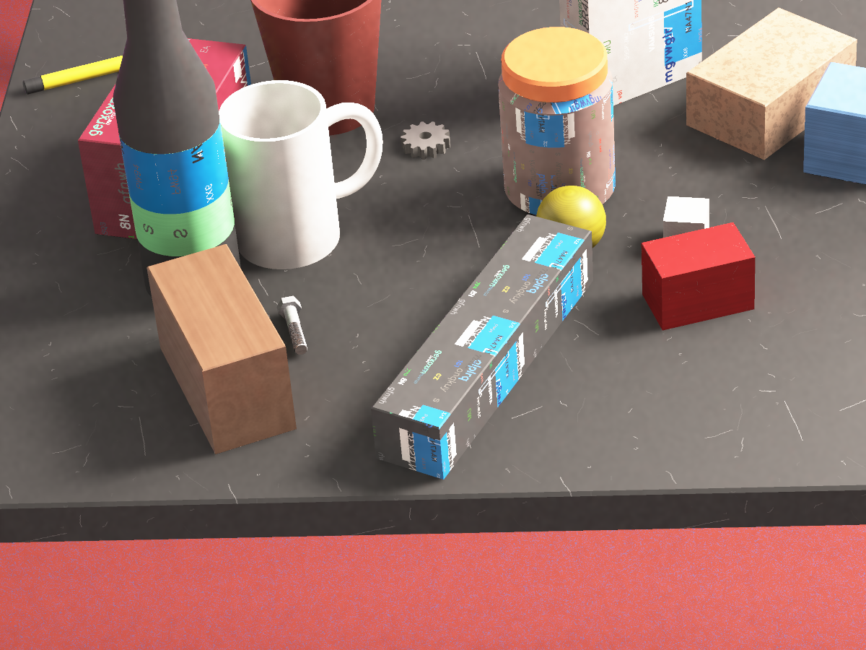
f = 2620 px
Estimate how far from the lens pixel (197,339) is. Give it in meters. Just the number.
1.47
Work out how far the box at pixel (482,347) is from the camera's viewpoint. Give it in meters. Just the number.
1.49
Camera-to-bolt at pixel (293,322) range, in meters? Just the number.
1.56
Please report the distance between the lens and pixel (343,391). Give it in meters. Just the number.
1.52
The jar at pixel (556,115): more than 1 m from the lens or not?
yes
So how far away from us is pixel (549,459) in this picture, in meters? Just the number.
1.47
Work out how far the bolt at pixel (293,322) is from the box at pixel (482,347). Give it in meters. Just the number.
0.13
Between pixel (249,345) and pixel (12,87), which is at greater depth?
pixel (12,87)
